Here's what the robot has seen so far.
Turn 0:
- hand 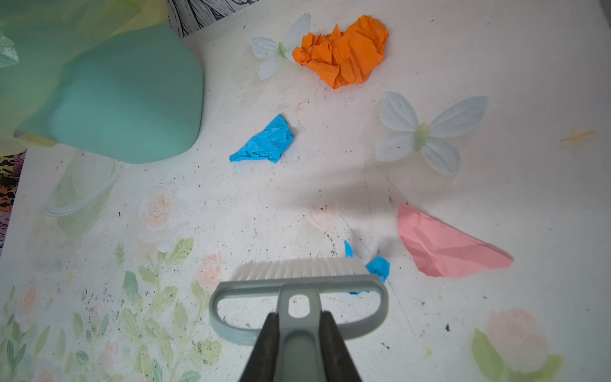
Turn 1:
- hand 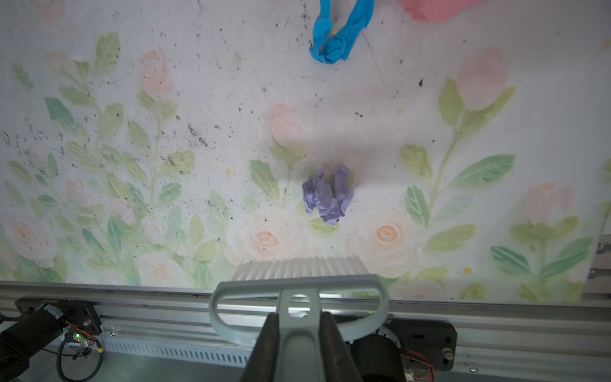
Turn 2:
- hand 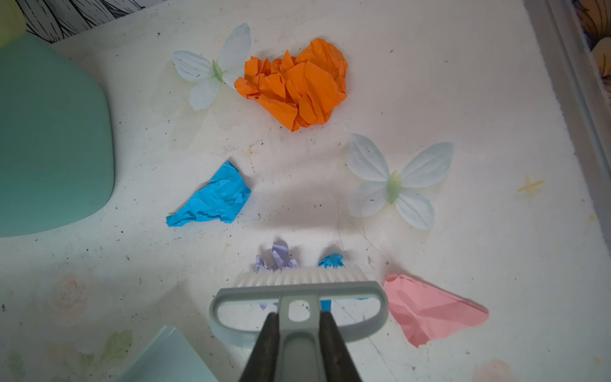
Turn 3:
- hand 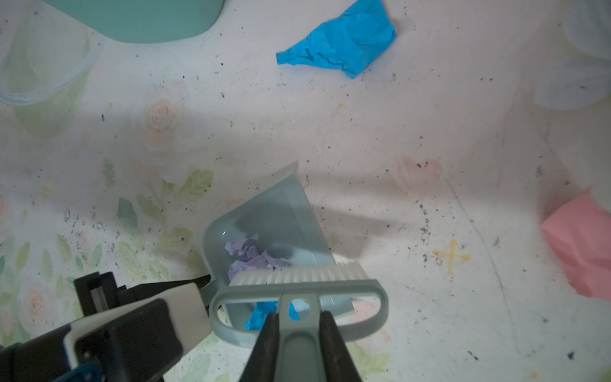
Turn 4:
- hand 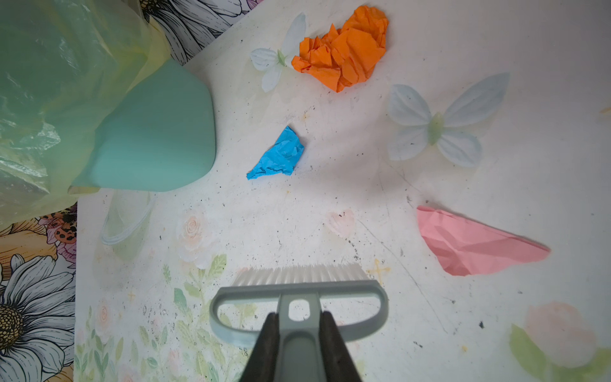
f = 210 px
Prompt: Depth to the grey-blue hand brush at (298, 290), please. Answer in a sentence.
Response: The grey-blue hand brush at (298, 290) sits 0.113 m from the camera.

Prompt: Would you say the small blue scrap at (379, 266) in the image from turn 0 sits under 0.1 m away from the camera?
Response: No

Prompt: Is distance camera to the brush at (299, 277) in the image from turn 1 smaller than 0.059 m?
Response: No

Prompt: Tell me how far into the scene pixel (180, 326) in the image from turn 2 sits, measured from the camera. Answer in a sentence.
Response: The range from the camera to pixel (180, 326) in the image from turn 2 is 0.239 m.

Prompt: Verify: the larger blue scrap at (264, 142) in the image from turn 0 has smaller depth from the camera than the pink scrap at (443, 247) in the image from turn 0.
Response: No

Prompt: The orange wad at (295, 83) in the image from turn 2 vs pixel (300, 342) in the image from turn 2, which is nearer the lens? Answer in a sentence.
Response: Of the orange wad at (295, 83) in the image from turn 2 and pixel (300, 342) in the image from turn 2, the one in front from the camera's view is pixel (300, 342) in the image from turn 2.

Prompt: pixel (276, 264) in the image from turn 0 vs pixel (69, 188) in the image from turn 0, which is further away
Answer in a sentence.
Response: Out of pixel (276, 264) in the image from turn 0 and pixel (69, 188) in the image from turn 0, the one further from the camera is pixel (69, 188) in the image from turn 0.

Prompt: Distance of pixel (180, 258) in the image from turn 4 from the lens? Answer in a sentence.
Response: The depth at pixel (180, 258) in the image from turn 4 is 0.406 m.

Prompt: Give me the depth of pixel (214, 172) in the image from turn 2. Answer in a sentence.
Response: The distance from the camera to pixel (214, 172) in the image from turn 2 comes out to 0.249 m.

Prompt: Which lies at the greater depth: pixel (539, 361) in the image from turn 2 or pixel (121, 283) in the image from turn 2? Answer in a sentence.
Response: Looking at pixel (539, 361) in the image from turn 2 and pixel (121, 283) in the image from turn 2, the one further back is pixel (121, 283) in the image from turn 2.

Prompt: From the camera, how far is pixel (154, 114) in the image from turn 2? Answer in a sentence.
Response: The image puts pixel (154, 114) in the image from turn 2 at a depth of 0.267 m.

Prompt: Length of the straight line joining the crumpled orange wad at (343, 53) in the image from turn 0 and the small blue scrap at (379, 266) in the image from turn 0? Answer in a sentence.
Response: The segment joining the crumpled orange wad at (343, 53) in the image from turn 0 and the small blue scrap at (379, 266) in the image from turn 0 has a length of 0.247 m.

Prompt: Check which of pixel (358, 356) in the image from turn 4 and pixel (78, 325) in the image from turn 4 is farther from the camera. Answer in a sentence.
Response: Comparing pixel (358, 356) in the image from turn 4 with pixel (78, 325) in the image from turn 4, the object at greater depth is pixel (78, 325) in the image from turn 4.

